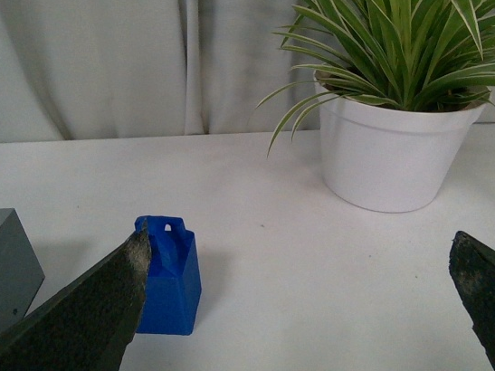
the green plant side relative to gripper (left/right) - Right
the green plant distance along gripper axis - 0.256 m
